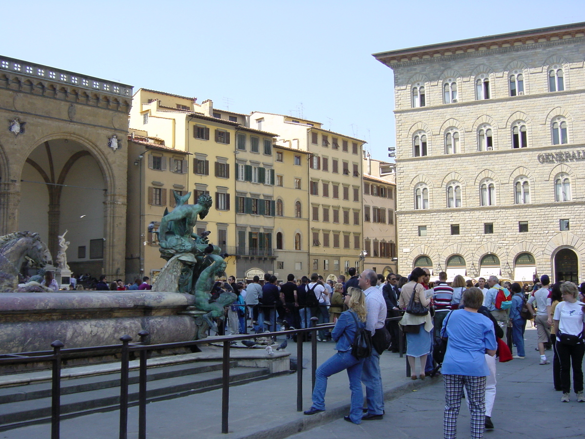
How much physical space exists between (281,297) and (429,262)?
30.5 m

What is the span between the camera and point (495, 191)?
44.4 m

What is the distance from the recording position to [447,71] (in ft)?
150

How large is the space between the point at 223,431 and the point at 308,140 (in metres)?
51.4

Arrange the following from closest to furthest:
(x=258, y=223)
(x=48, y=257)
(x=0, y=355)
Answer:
(x=0, y=355) → (x=48, y=257) → (x=258, y=223)

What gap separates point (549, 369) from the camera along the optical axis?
10914 mm

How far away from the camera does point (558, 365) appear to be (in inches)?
339

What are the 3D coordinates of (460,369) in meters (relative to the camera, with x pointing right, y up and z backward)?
(1.40, -1.24, -5.45)

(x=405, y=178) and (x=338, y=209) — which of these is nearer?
(x=405, y=178)

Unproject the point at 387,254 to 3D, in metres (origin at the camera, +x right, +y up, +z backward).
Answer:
(9.35, -3.44, -64.81)

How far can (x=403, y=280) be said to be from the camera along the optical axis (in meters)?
11.6

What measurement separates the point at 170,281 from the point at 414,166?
128 feet

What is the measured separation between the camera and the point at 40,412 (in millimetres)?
5805

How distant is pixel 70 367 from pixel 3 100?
3421 cm

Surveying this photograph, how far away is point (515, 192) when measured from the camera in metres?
43.8

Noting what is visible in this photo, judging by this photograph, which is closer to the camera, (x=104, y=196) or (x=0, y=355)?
(x=0, y=355)

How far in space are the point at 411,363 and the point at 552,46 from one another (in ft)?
131

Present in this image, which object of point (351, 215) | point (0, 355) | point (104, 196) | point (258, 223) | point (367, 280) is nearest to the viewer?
point (0, 355)

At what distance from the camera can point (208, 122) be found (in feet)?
157

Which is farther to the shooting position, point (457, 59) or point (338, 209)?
point (338, 209)

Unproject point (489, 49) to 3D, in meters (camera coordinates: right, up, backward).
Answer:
(13.32, 11.54, -44.50)

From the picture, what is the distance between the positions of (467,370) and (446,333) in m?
0.48

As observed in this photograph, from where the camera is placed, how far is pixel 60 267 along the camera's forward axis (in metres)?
37.1
